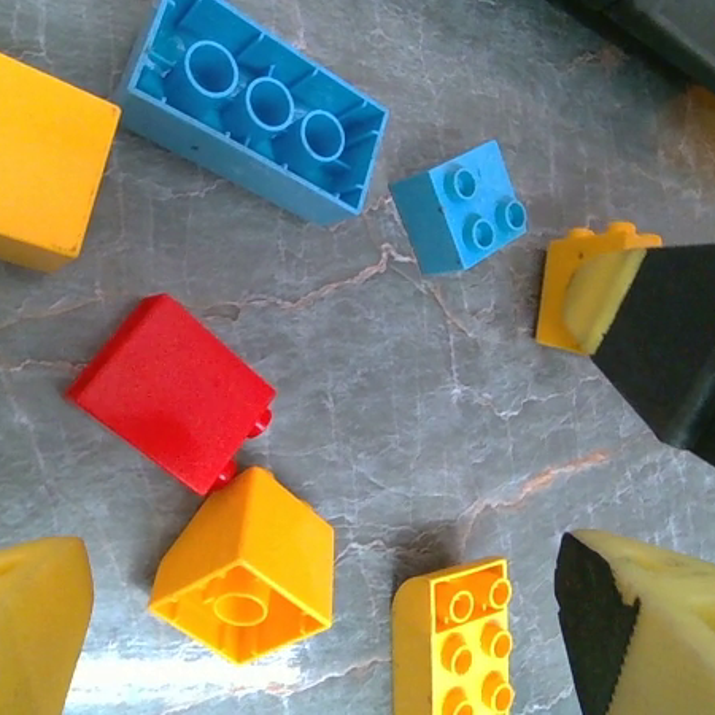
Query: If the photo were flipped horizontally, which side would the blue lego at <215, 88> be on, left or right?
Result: right
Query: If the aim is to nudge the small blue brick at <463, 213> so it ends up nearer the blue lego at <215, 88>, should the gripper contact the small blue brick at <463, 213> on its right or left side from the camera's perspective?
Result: right
